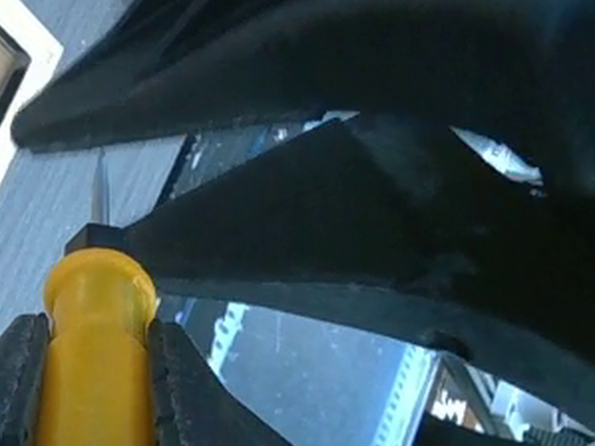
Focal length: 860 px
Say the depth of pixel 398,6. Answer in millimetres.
104mm
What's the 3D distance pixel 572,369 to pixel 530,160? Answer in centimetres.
4.5cm
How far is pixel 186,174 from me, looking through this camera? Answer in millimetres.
512mm
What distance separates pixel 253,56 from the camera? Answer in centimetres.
12.8cm
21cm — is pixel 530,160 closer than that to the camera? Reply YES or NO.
YES
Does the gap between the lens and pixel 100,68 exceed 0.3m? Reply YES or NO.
NO
